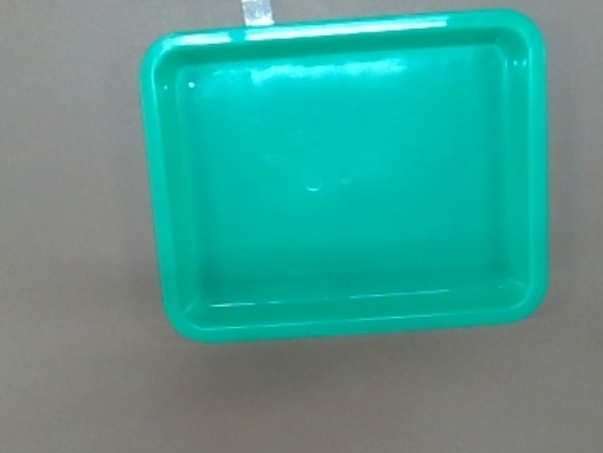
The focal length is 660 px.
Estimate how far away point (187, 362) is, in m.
0.602
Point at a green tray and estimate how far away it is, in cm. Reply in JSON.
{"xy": [344, 172], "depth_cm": 57.2}
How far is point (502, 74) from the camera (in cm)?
55.6
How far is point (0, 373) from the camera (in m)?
0.604
